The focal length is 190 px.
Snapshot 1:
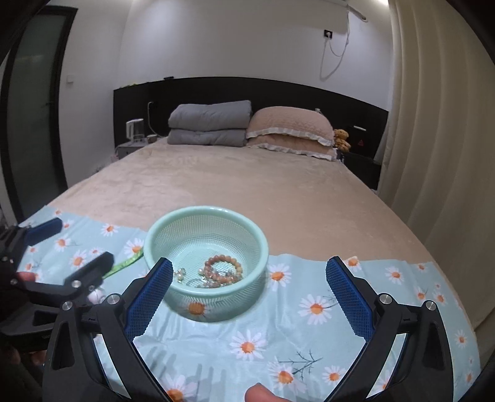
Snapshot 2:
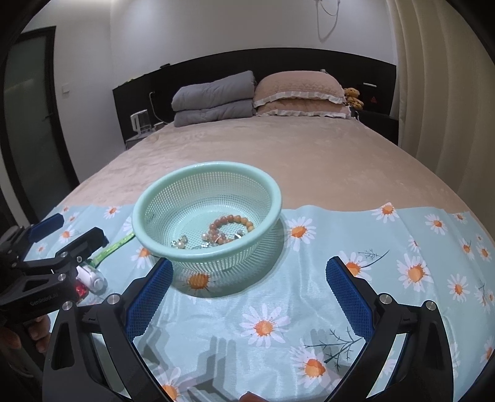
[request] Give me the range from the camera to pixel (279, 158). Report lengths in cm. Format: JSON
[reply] {"value_cm": 53.2}
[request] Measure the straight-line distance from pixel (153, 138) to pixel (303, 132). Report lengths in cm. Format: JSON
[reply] {"value_cm": 89.4}
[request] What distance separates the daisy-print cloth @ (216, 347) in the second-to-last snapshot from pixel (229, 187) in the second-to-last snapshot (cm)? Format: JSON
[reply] {"value_cm": 53.6}
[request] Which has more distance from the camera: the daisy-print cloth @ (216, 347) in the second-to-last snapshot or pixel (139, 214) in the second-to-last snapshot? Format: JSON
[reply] {"value": "pixel (139, 214) in the second-to-last snapshot"}
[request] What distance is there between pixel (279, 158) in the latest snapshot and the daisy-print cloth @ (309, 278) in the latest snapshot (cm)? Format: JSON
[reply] {"value_cm": 39.0}
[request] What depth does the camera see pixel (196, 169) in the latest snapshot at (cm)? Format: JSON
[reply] {"value_cm": 33.0}
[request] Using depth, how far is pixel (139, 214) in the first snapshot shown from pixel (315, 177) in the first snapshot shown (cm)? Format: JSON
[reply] {"value_cm": 78.1}
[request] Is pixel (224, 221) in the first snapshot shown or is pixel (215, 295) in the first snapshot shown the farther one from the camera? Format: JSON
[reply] {"value": "pixel (224, 221) in the first snapshot shown"}
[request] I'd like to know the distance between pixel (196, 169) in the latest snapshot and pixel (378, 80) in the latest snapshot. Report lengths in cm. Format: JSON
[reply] {"value_cm": 187.0}
